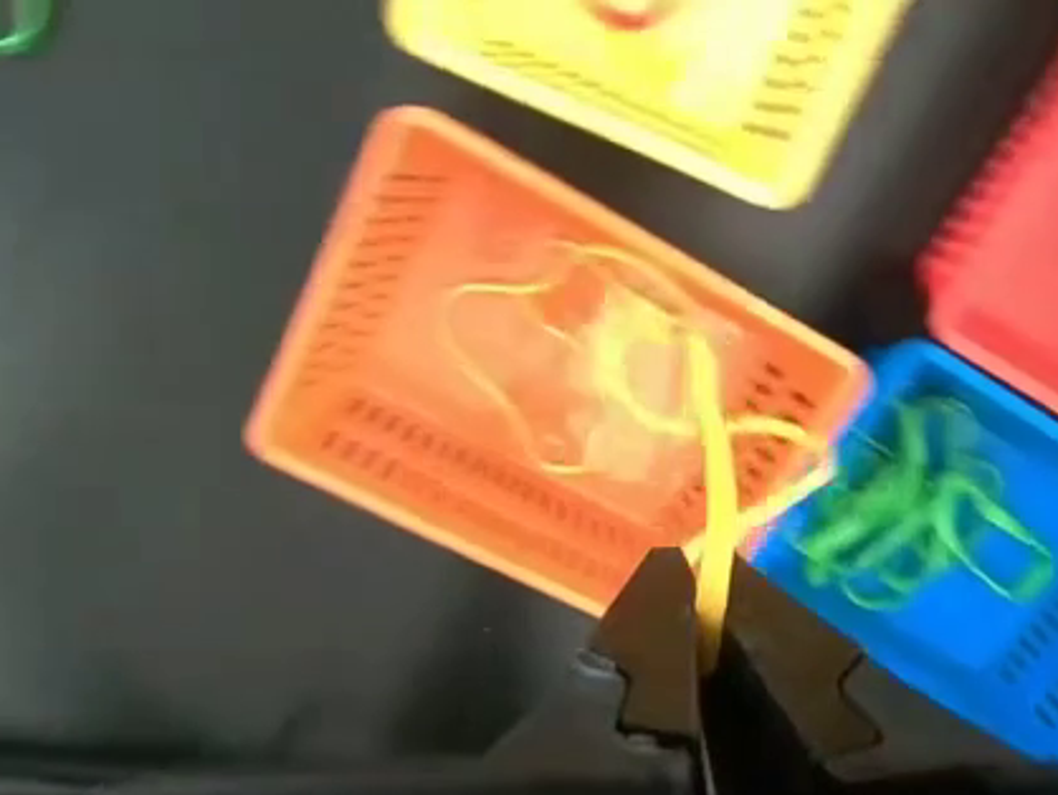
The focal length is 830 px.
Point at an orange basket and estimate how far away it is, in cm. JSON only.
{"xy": [421, 355], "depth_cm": 28.9}
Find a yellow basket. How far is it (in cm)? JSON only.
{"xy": [715, 84], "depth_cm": 25.8}
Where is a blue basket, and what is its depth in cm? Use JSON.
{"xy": [1051, 667], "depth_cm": 31.7}
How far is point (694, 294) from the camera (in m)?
0.278
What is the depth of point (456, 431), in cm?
29.9
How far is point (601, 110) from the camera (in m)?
0.214
